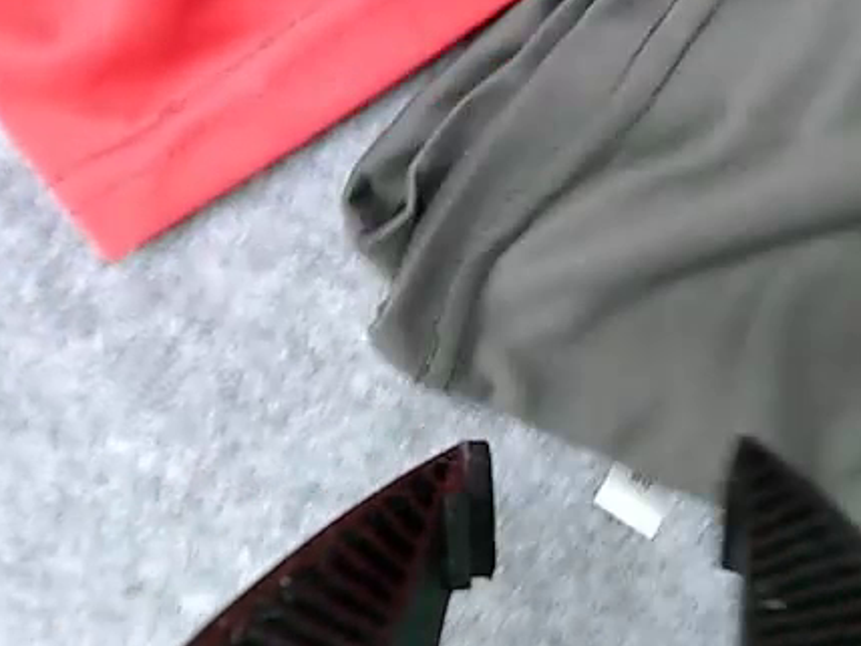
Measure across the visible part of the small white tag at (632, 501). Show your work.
True span ~ 1.8 cm
Endpoints: (600, 483), (663, 519)
Span in the image = sqrt((663 - 600)**2 + (519 - 483)**2) = 73 px
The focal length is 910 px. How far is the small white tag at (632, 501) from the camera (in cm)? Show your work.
Depth = focal length * true span / span in the image = 910 * 1.8 / 73 = 22.4 cm
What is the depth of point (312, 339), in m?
0.19
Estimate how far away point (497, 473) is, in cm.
20.6
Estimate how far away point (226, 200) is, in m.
0.18
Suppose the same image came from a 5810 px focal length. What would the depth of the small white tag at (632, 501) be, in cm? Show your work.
Depth = focal length * true span / span in the image = 5810 * 1.8 / 73 = 143.3 cm
